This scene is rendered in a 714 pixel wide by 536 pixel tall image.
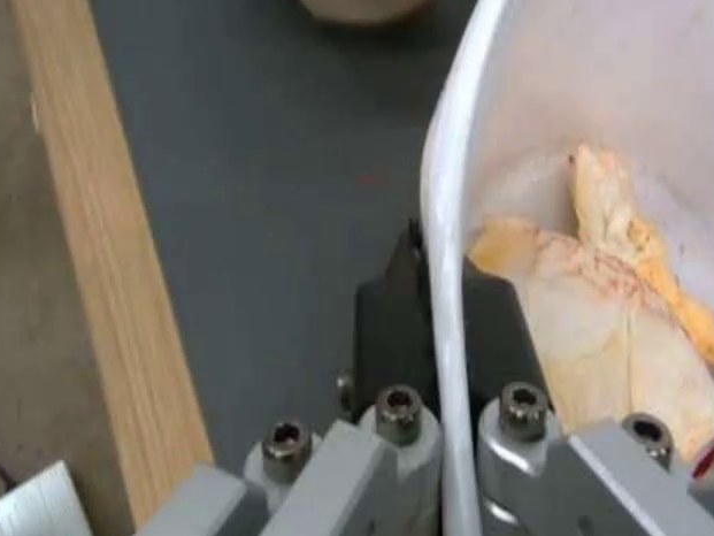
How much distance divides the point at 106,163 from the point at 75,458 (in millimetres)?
748

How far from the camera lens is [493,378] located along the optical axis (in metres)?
0.103

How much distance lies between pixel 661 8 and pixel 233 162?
209mm

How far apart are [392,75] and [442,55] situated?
43 millimetres

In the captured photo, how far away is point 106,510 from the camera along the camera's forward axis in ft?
2.907

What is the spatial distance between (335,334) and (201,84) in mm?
130

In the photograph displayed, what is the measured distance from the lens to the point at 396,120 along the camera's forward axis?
351 mm

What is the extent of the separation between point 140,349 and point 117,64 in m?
0.123

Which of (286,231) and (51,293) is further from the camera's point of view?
(51,293)

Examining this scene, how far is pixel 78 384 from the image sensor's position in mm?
941

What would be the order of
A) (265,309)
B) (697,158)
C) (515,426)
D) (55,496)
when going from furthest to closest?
(55,496), (265,309), (697,158), (515,426)

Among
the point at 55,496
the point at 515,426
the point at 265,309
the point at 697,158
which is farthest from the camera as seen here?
the point at 55,496

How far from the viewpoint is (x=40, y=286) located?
0.976 metres

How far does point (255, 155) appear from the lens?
312mm

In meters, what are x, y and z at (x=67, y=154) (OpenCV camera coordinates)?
(-0.140, -0.041, 0.275)

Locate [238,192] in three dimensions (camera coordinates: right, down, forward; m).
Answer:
(-0.063, -0.030, 0.301)

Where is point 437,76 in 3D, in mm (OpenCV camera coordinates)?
(54, -97, 374)

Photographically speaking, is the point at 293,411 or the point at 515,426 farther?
the point at 293,411

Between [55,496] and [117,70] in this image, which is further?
[55,496]

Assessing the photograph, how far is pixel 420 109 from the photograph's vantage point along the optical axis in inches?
14.15

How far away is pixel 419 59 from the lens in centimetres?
37.5

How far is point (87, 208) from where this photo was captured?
0.268 metres

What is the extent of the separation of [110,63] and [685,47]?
0.890 ft
